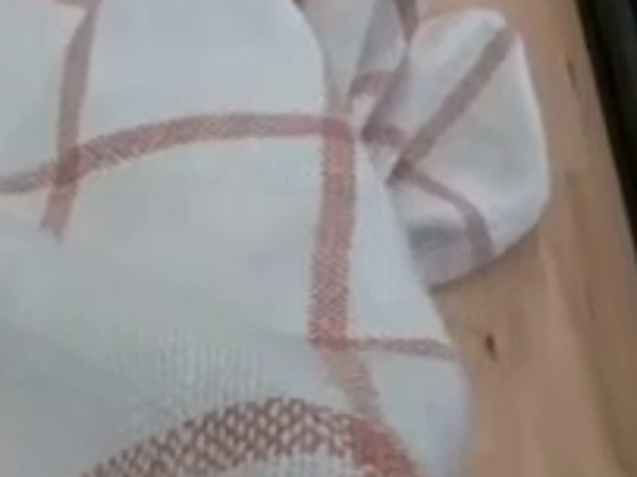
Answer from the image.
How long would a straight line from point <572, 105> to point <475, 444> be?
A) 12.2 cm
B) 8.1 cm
A) 12.2 cm

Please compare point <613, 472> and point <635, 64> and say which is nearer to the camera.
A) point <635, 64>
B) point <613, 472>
B) point <613, 472>

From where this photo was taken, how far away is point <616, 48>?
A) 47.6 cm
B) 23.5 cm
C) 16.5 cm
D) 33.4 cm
D) 33.4 cm

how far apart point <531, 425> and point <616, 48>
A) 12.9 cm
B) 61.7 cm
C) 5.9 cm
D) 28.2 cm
A) 12.9 cm

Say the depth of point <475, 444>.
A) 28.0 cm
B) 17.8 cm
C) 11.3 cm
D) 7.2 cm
A) 28.0 cm

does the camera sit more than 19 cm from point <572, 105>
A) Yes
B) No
A) Yes

